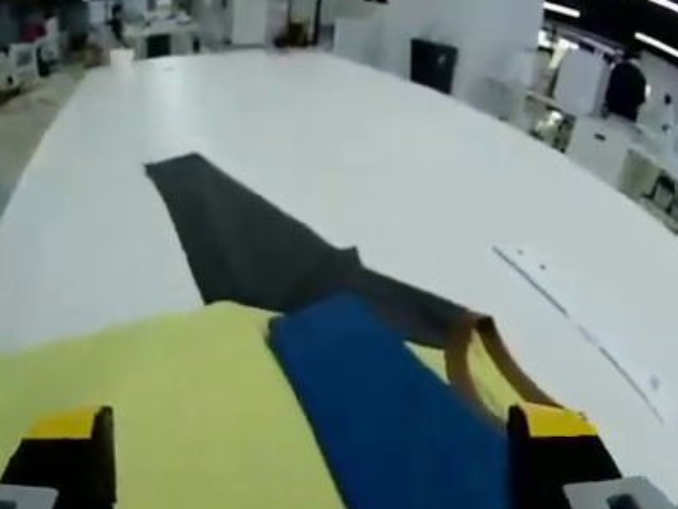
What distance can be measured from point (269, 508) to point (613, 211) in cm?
77.9

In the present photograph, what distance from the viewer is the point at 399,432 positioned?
215 mm

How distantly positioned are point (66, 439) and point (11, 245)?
381 millimetres

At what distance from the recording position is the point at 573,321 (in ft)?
1.063

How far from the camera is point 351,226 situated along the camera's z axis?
406 millimetres

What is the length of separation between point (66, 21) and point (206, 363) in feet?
22.974

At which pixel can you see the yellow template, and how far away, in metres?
(180, 475), 0.170 metres

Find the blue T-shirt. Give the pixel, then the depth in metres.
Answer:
(395, 458), 0.200 metres

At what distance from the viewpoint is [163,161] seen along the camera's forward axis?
488 millimetres

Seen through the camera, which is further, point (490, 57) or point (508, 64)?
point (490, 57)

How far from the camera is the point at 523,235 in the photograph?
45.0 cm

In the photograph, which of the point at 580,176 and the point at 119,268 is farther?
the point at 580,176

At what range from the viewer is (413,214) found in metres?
0.446

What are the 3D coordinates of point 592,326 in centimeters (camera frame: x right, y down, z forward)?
(27.6, 7.8, 32.1)

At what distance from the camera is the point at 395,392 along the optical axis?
0.240 metres

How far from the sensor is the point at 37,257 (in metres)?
0.289

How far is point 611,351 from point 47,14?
7.376 metres

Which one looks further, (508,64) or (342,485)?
(508,64)

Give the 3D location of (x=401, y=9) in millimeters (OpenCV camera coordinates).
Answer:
(593, -2165, 2692)
